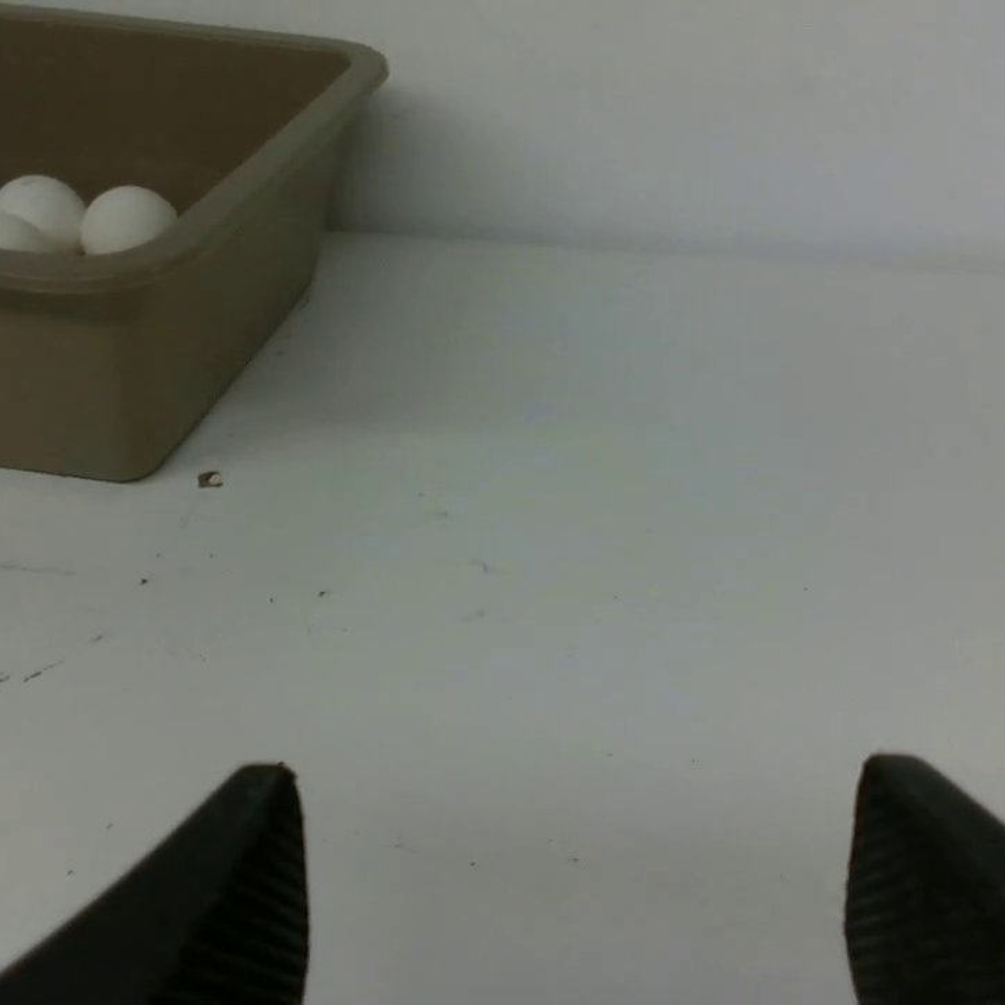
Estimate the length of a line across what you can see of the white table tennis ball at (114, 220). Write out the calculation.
True size ≈ 3.6 cm
Edge pixels: (81, 230), (169, 204)
Apparent size = √((169 − 81)² + (230 − 204)²) = 92 px
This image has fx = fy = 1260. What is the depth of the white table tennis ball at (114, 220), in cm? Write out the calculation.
Depth = focal length × true size ÷ apparent size = 1260 × 3.6 ÷ 92 = 49.3 cm
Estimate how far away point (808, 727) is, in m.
0.34
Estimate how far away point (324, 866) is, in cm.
29.9
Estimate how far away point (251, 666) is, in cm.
35.3
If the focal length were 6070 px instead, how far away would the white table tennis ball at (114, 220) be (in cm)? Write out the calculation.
Depth = focal length × true size ÷ apparent size = 6070 × 3.6 ÷ 92 = 237.5 cm
